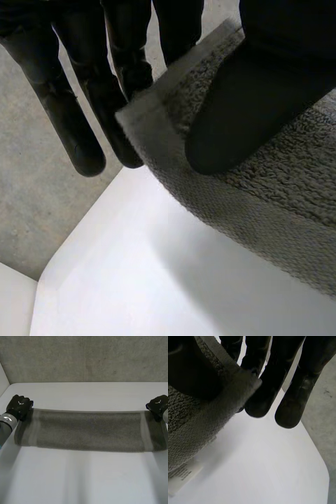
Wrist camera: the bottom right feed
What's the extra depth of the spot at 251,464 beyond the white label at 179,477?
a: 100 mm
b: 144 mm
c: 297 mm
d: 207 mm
a
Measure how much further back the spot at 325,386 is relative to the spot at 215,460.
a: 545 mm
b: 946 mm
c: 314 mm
c
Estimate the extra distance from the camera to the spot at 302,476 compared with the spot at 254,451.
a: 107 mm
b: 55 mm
a
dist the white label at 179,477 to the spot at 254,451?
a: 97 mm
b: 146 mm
b
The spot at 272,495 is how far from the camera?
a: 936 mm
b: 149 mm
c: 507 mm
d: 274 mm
d
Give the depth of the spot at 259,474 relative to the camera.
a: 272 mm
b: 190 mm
a
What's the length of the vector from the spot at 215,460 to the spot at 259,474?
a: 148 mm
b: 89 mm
b
